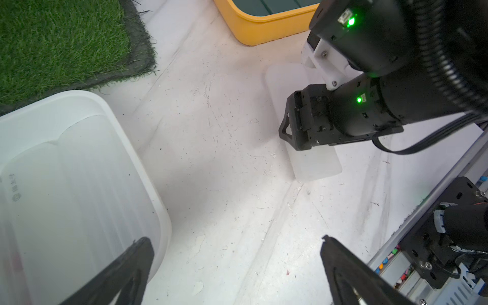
<question>Should you shift left or right to be lined up with the white storage box at (80, 200)? Tell me briefly.</question>
<answer>Confirmed: left.</answer>
<question>Report the distance the white storage box at (80, 200) lies ahead of the fingertips along the gripper's heading. Give it in centimetres. Tell me briefly.</question>
<answer>11.4 cm or so.</answer>
